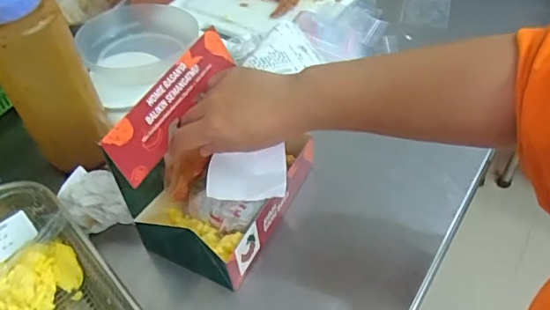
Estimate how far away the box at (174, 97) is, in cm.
47.8
